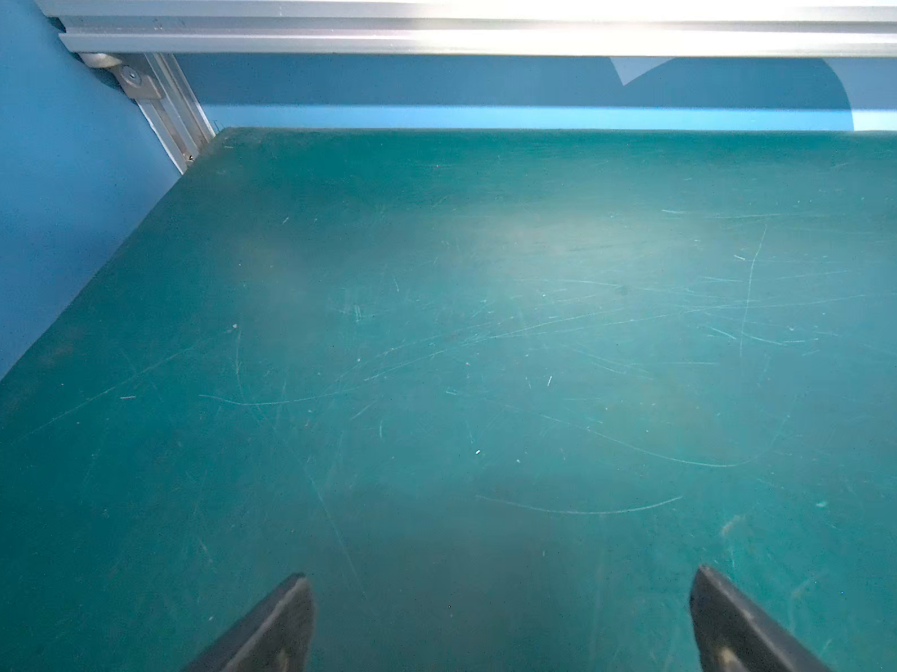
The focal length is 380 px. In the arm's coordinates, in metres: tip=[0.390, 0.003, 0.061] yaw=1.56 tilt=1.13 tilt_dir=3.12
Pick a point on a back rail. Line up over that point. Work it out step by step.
Back rail: at (549, 32)
Spot straight below the gripper: (498, 591)
Error right in the image ≈ 0.037 m
Error up in the image ≈ 0.333 m
Image right, in the arm's axes = (cos(yaw), sin(yaw)) = (cos(1.56), sin(1.56)) = (0.011, 1.000)
Image up, in the arm's axes = (-sin(yaw), cos(yaw)) = (-1.000, 0.011)
Move = error right * image right + error up * image up = 0.037 * (0.011, 1.000) + 0.333 * (-1.000, 0.011) = (-0.333, 0.041) m
Goal = tip + move = (0.390, 0.003) + (-0.333, 0.041) = (0.057, 0.044) m
Length of the move = sqrt((-0.333)^2 + 0.041^2) = 0.336 m
Lined up before the move (within 0.02 m)? 0.336 >= 0.02, so no
